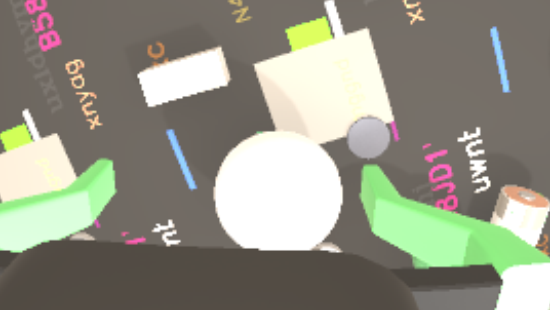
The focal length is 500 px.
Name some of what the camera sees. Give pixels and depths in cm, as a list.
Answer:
- ball [278,191]: 22.9 cm
- coin [368,138]: 28.2 cm
- block [185,76]: 25.9 cm

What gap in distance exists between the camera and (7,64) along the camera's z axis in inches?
10.88

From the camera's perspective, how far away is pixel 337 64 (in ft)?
0.887

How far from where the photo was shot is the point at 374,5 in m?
0.258

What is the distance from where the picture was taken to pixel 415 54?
10.49 inches

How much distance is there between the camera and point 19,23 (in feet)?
0.877
